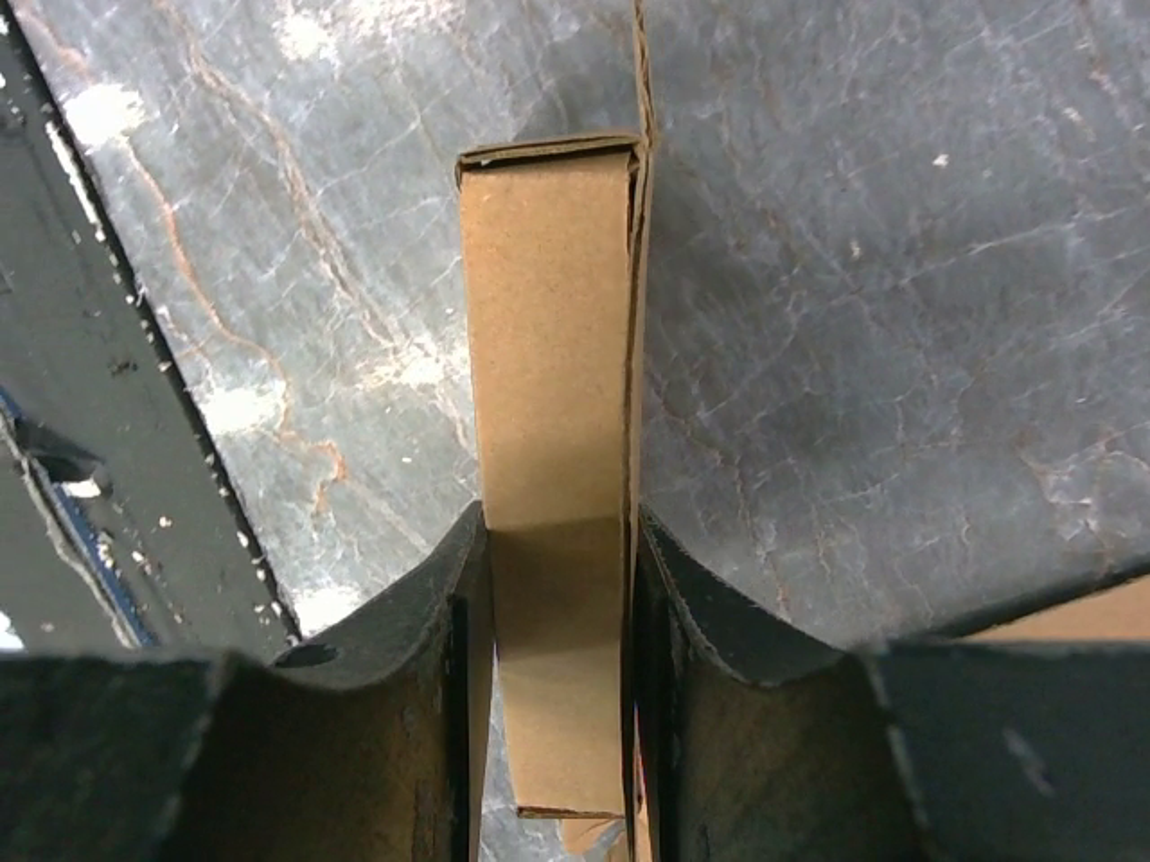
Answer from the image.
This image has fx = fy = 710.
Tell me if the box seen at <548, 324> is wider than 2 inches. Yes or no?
no
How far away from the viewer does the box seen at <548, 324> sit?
about 10.5 centimeters
